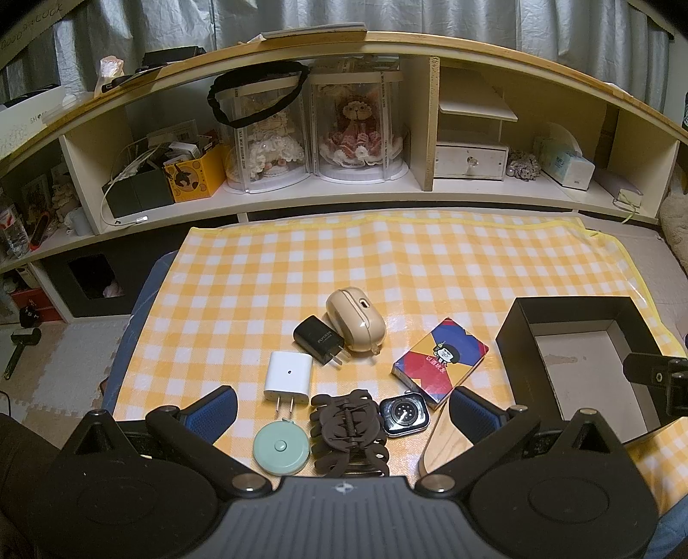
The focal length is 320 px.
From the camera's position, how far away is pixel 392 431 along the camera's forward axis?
27.2cm

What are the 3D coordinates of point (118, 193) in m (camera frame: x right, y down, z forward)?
(-0.494, -0.266, 0.546)

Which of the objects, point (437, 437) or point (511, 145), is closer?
point (437, 437)

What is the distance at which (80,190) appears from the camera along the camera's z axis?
0.462 metres

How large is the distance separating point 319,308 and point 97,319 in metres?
0.796

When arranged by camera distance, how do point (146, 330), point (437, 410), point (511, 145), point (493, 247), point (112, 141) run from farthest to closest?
point (511, 145), point (112, 141), point (493, 247), point (146, 330), point (437, 410)

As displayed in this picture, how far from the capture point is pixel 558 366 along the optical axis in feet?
1.026

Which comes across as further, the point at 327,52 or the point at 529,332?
the point at 327,52

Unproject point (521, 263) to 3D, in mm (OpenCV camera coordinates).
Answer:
(264, -75, 419)

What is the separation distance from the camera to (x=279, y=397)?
288 millimetres

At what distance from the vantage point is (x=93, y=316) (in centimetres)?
75.2

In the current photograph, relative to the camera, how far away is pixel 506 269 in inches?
16.19

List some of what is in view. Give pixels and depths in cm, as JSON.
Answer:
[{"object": "white charger plug", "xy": [288, 376], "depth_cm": 29.0}, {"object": "round mint-green tape measure", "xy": [281, 447], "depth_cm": 25.6}, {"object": "worktop", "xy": [387, 258], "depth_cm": 41.2}, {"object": "beige earbud case", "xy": [354, 325], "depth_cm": 31.4}, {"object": "black charger plug", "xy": [318, 340], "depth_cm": 32.1}]

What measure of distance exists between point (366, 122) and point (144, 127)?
0.578m

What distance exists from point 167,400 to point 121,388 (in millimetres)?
59

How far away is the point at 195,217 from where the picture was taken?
55.5cm

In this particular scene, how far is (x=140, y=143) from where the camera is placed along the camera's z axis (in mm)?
607

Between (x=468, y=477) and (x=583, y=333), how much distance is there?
1.315 feet
